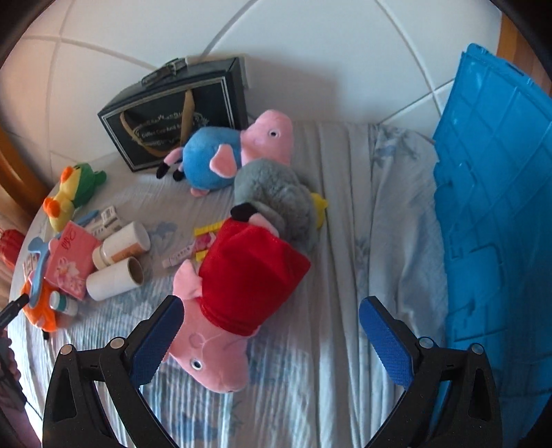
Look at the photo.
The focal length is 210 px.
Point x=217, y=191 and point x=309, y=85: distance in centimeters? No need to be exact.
30 cm

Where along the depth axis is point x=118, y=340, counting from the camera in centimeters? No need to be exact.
6 cm

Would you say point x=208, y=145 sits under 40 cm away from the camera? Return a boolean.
True

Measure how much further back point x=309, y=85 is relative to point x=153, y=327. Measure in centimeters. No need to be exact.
30 cm

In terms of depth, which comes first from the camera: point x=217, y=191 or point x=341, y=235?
Point x=341, y=235

